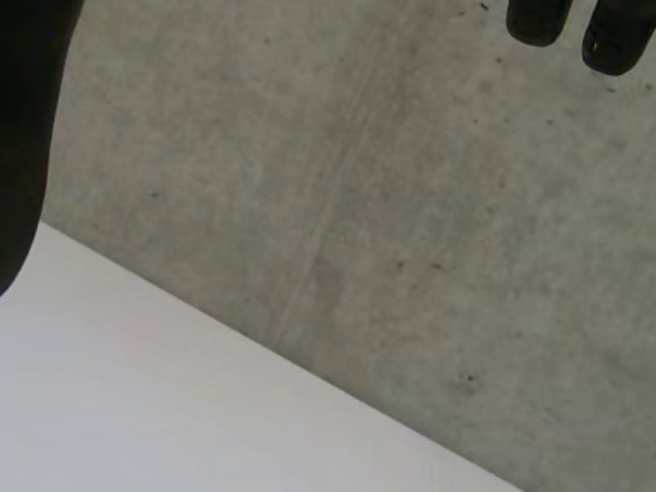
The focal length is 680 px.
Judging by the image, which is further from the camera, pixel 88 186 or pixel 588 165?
pixel 88 186

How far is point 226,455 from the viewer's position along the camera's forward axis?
54.5 centimetres

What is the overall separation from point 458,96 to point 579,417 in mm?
337

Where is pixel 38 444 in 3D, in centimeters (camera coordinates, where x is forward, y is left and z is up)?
(46.8, 19.7, -13.5)

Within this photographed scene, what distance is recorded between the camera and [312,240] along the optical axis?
74.8cm

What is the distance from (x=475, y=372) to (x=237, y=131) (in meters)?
0.372

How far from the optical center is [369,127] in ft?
2.336

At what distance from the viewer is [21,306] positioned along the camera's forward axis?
642 millimetres

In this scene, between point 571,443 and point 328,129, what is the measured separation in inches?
15.87

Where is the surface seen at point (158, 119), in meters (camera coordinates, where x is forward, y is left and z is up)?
(0.808, 0.204, 0.153)

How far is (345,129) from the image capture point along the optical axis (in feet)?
2.370

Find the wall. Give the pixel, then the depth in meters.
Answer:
(569, 251), 0.648 meters

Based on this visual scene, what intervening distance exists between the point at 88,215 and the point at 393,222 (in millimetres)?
401

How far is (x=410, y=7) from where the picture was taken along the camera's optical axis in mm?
684

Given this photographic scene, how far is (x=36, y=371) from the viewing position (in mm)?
552

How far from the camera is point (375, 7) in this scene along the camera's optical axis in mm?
698
